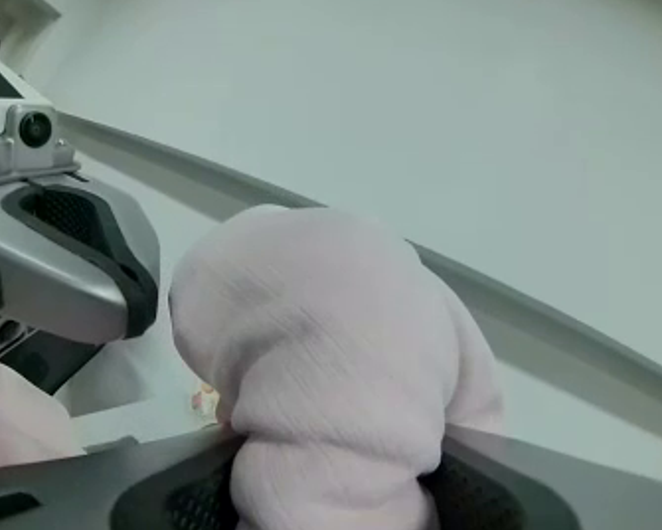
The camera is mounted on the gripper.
The depth at the surface at column 170, row 95 is 97.1 cm.
Measured from the camera, the surface at column 433, row 202 is 65.5 cm away.
The surface at column 360, row 139 has a depth from the camera of 73.3 cm.
From where the picture was taken, the surface at column 186, row 230 is about 103.0 cm away.
The camera is separated from the surface at column 129, row 390 by 99.6 cm.
The surface at column 129, row 390 and the surface at column 433, row 202 sit about 125.4 cm from each other.
